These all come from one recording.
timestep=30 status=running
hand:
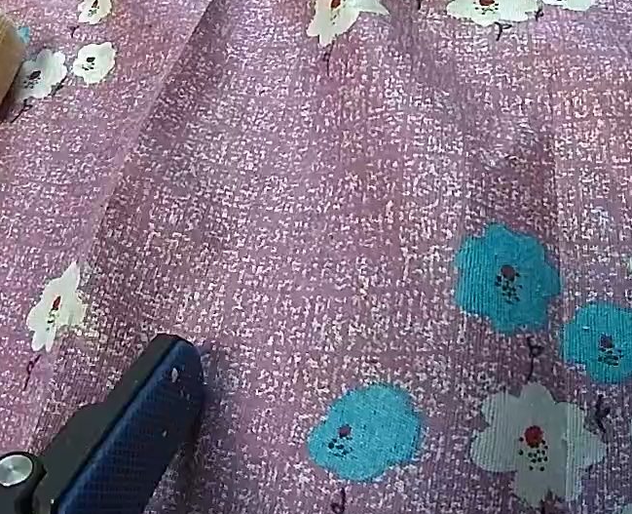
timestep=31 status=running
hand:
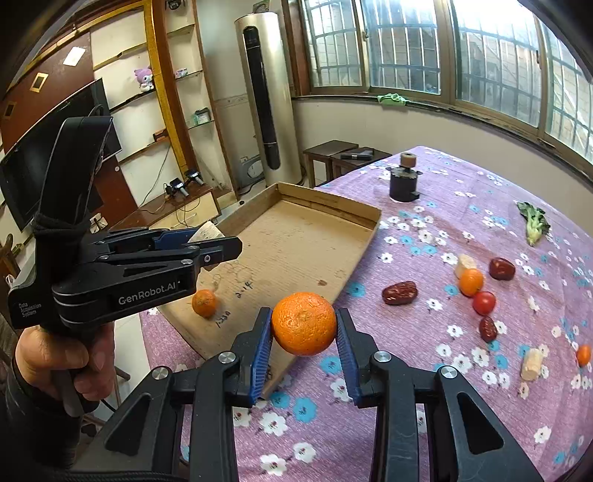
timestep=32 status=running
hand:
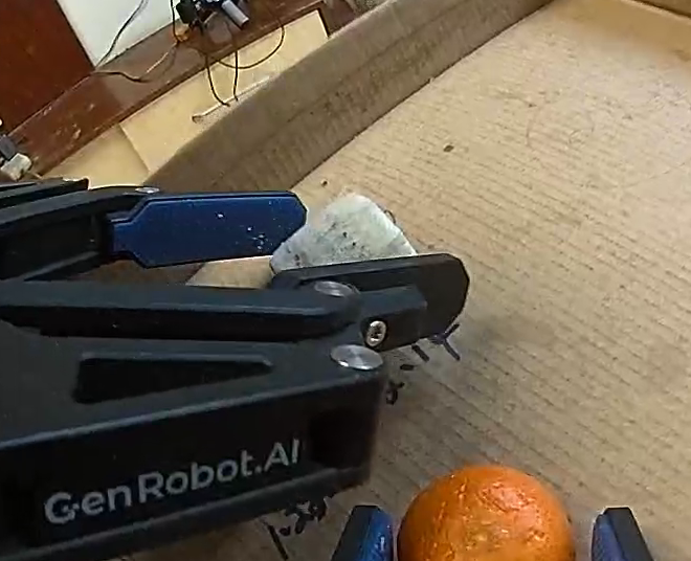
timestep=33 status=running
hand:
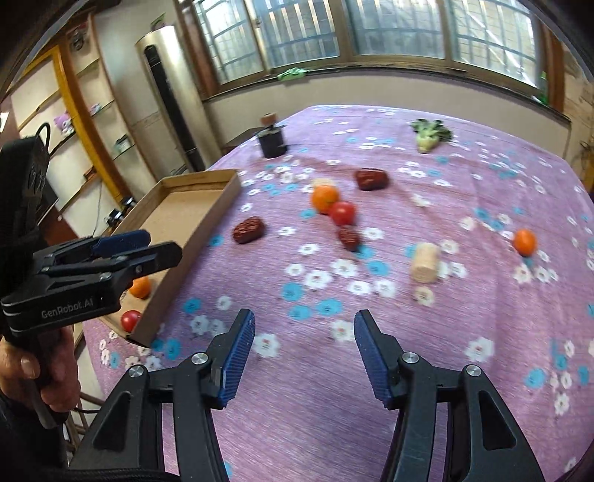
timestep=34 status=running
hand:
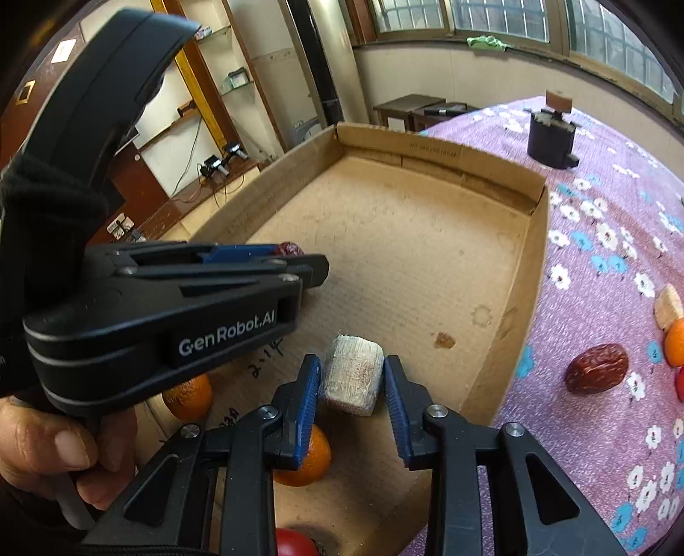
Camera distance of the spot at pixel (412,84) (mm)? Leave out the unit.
1231
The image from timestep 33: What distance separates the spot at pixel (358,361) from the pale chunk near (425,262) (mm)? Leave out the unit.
102
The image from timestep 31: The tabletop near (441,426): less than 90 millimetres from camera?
yes
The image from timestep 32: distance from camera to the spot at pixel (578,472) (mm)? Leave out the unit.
132
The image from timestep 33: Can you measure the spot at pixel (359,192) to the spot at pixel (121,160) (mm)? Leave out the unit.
2117
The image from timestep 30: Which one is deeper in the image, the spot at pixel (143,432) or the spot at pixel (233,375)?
spot at pixel (233,375)
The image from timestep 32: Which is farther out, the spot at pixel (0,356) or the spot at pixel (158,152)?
spot at pixel (158,152)
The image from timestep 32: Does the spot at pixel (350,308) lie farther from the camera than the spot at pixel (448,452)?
no
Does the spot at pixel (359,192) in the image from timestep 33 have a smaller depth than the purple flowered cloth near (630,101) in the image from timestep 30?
no
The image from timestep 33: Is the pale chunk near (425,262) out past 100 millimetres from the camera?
yes
